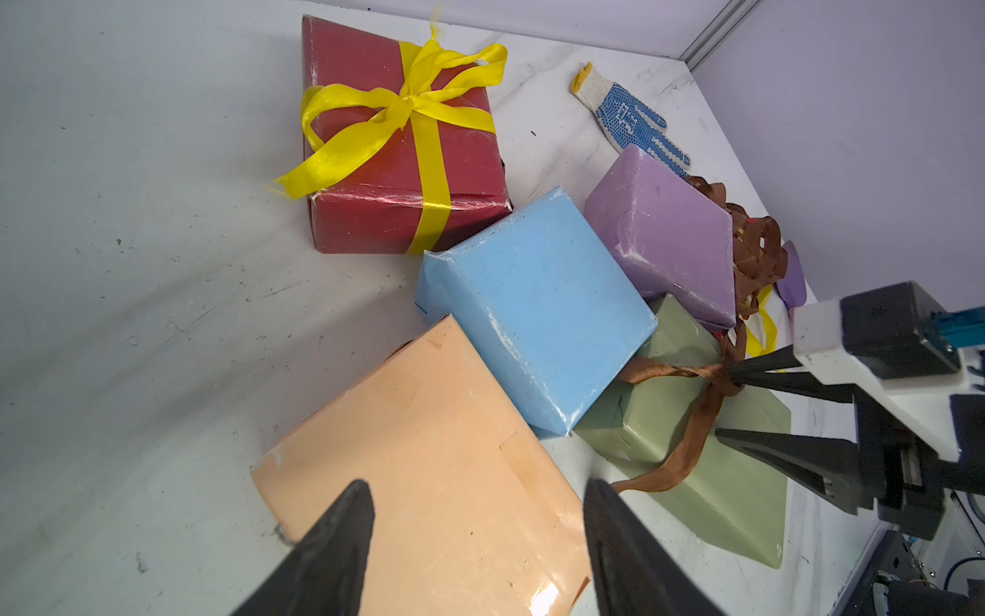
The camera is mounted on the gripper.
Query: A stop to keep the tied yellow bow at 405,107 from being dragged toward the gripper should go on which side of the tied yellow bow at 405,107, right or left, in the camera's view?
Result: right
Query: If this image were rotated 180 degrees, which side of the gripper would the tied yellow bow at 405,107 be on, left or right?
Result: right
